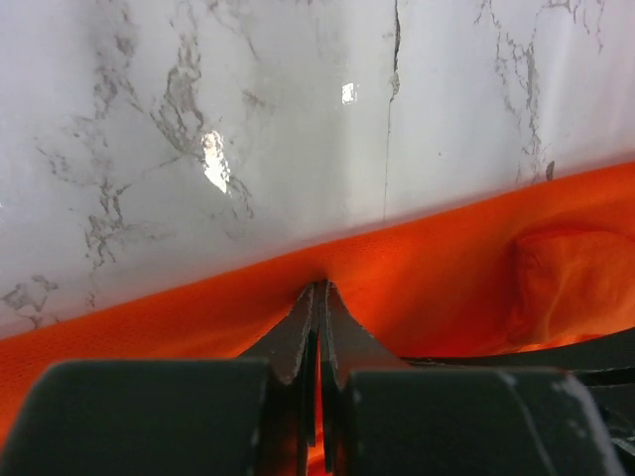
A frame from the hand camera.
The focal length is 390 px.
[INFO] distance camera to the surface at (316, 328) (mm): 97
[INFO] shallower of the surface at (333, 165) and the surface at (501, 276): surface at (333, 165)
[INFO] farther of the surface at (607, 100) and the surface at (30, 115): surface at (607, 100)
[INFO] the surface at (74, 264) z-depth (mm): 106
[INFO] true distance the surface at (316, 328) to the surface at (607, 100) (mm): 216
[INFO] Euclidean distance the surface at (30, 115) to the surface at (74, 264) (mm): 39
[INFO] distance camera to the surface at (428, 333) (mm): 195
